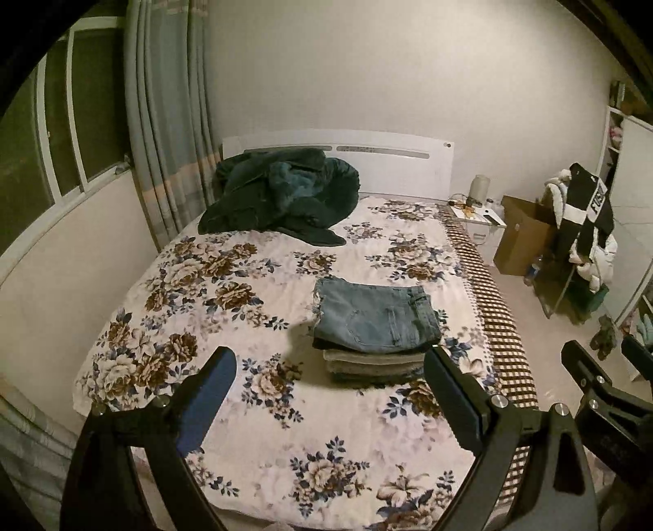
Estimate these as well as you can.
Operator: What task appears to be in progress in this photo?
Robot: The robot appears to be folding and stacking clothes.
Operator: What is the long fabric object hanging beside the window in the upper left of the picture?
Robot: A curtain
Operator: which is deeper the dark green blanket at (281, 196) or the white headboard at (392, 163)
Robot: The white headboard.
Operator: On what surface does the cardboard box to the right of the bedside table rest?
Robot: The cardboard box rests on the floor.
Operator: Let me know the depth of the floral bed cover at (228, 286). [millimeters]
Robot: Around 993mm.
